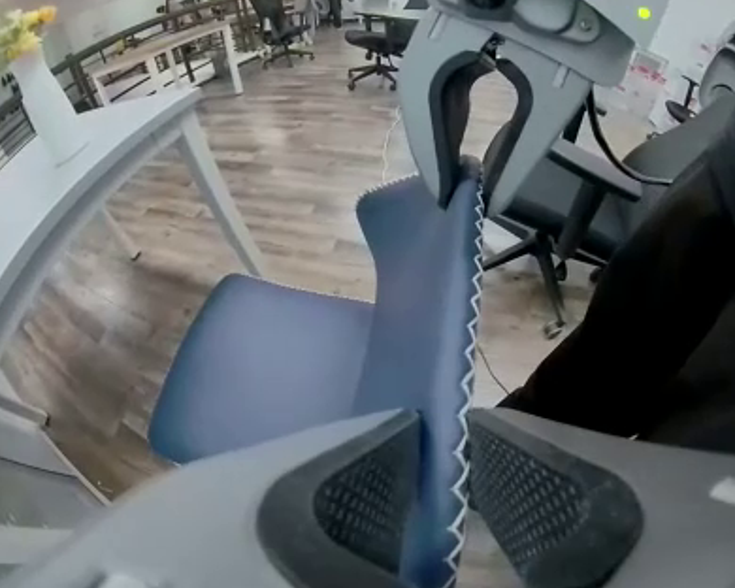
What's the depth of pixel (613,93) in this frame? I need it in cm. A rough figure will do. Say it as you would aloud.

two hundred four centimetres

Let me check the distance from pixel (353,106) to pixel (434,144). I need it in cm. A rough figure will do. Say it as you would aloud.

two hundred forty-two centimetres

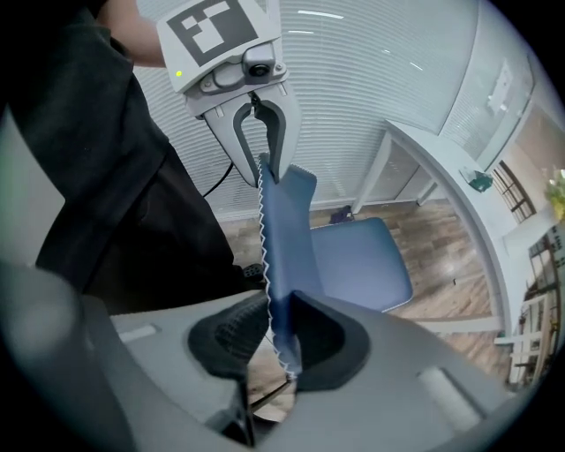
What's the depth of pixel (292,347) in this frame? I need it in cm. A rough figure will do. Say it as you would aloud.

nine centimetres

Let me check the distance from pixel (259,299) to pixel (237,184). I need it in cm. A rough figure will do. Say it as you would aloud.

eighty-six centimetres

